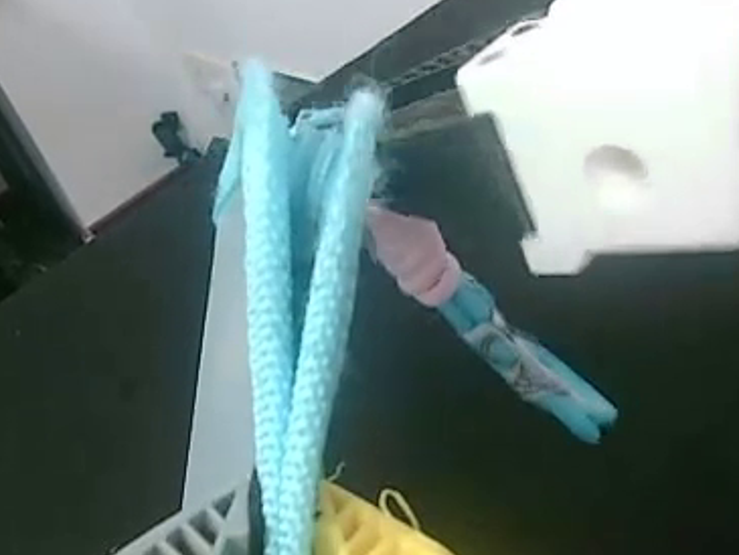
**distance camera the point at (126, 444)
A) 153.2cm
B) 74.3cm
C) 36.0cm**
C

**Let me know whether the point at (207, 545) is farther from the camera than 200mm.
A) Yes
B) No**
B

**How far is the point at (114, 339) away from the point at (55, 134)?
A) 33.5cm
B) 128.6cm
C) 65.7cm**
B

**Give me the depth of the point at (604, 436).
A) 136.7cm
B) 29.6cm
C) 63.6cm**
B

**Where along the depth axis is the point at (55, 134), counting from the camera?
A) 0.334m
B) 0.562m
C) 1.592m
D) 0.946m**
C

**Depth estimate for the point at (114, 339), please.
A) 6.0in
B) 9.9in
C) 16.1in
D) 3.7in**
C

